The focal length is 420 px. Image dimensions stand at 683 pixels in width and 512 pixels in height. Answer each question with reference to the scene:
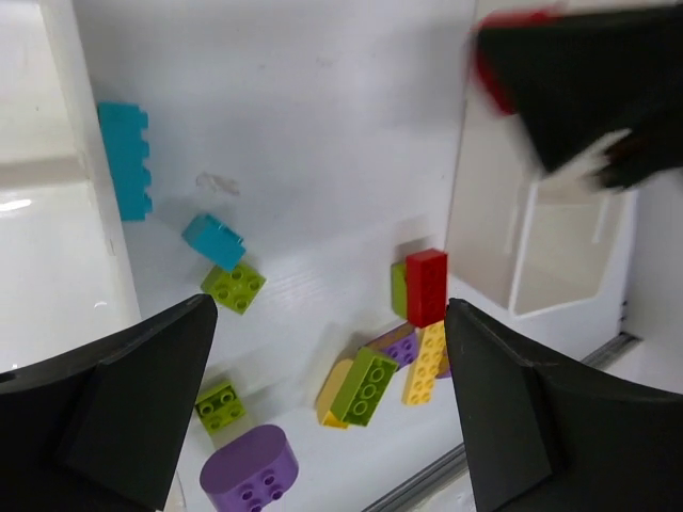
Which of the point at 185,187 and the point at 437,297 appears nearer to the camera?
the point at 185,187

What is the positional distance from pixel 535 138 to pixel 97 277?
26.0cm

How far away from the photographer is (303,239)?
1.083 ft

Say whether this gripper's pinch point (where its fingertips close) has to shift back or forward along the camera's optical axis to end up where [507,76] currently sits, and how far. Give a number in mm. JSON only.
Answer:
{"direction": "forward", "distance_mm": 38}

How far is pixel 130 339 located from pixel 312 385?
11.52 inches

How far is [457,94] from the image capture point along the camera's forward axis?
367mm

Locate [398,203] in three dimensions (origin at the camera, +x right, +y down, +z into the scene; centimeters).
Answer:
(5.0, -5.0, 36.8)

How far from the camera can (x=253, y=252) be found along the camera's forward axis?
0.312 m

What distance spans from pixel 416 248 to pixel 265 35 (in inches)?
8.57

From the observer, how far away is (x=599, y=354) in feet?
2.170

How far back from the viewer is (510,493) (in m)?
0.088

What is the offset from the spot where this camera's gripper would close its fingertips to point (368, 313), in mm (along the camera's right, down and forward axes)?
(31, 32, 236)

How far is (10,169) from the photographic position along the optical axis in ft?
0.737

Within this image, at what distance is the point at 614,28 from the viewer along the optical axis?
5.81 inches

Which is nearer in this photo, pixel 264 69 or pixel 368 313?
pixel 264 69

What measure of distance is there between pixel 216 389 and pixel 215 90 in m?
0.210

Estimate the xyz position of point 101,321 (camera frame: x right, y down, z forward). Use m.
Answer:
(-0.156, 0.040, 0.271)

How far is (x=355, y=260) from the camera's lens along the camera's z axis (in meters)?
0.361

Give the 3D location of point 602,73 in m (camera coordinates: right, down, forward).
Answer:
(0.099, -0.071, 0.157)

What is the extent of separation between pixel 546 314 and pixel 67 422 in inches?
22.29

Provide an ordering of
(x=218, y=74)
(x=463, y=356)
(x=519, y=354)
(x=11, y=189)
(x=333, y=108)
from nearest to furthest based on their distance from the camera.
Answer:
(x=519, y=354)
(x=463, y=356)
(x=11, y=189)
(x=218, y=74)
(x=333, y=108)

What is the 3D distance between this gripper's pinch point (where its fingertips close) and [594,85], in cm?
13.4

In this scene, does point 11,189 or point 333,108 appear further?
point 333,108

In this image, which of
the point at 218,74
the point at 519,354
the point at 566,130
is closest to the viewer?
the point at 519,354

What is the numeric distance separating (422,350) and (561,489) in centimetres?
36.0

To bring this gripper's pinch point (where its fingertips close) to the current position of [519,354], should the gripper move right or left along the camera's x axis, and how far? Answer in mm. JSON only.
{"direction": "right", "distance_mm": 45}

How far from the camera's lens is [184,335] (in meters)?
0.123
